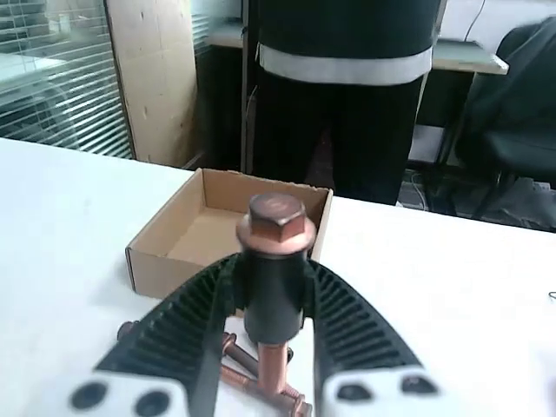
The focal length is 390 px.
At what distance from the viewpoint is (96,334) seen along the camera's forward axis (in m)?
0.302

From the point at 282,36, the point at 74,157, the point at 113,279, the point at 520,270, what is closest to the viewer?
the point at 113,279

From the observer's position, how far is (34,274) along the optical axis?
1.154ft

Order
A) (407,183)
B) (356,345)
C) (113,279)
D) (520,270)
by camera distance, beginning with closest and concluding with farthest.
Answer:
(356,345) → (113,279) → (520,270) → (407,183)

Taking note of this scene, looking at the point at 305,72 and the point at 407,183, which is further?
the point at 407,183

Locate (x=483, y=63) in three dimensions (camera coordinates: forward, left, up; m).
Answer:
(1.311, -0.657, 0.483)

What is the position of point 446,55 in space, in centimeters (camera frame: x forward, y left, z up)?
(139.5, -57.0, 54.5)

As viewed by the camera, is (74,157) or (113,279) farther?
(74,157)

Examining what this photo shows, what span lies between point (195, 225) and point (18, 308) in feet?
0.569

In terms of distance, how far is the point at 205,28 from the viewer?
1.485 m

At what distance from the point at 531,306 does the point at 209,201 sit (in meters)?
0.341

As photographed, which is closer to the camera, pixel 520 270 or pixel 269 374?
pixel 269 374

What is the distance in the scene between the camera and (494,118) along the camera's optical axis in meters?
1.548

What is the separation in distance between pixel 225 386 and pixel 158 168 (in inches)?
13.55

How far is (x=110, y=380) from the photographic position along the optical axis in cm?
7.6

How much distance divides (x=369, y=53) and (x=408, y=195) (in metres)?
1.158

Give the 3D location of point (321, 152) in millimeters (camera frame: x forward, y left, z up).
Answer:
(1197, -109, 172)

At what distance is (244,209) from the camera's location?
450mm

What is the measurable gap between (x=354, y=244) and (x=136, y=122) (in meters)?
0.905

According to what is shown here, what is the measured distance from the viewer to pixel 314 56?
76.4 centimetres

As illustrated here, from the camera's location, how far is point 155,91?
1.190 metres

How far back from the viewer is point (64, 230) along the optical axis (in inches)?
16.04

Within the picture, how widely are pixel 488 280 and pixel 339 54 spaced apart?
52.3 centimetres
